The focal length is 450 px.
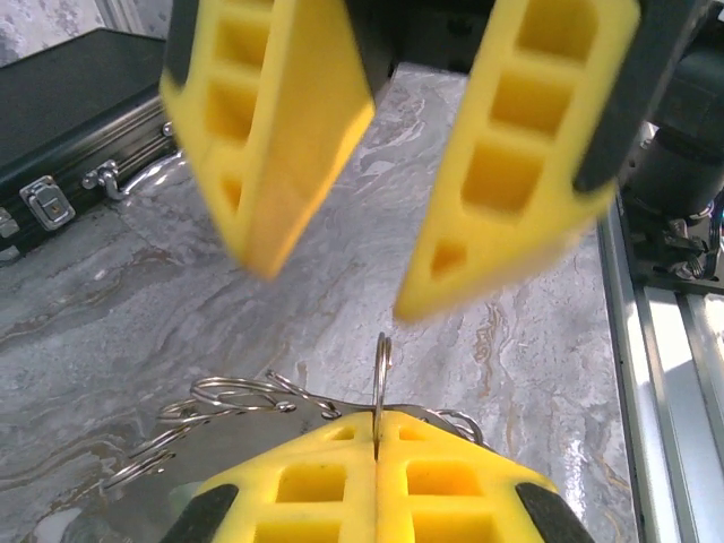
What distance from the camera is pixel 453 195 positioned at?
6.9 centimetres

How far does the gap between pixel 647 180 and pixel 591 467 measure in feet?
0.80

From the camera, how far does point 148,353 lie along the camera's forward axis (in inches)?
11.75

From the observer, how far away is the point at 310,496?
0.239 ft

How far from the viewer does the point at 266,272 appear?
90 mm

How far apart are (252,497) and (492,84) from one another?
69 mm

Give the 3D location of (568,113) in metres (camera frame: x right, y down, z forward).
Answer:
(0.029, -0.023, 0.063)

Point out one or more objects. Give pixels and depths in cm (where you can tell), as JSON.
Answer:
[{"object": "marble table", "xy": [136, 294], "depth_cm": 33.3}, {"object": "keyring", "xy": [382, 360]}]

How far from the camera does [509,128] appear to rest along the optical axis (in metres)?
0.07

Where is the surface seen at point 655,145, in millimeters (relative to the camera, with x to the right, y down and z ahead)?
(229, -101, 349)

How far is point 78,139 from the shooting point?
364mm

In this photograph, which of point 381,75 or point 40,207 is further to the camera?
point 40,207

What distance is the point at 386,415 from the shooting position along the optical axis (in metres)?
0.09

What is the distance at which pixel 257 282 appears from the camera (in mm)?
341

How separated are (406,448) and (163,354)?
0.877ft

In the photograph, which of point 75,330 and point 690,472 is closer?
point 690,472

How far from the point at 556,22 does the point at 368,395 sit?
0.792 feet
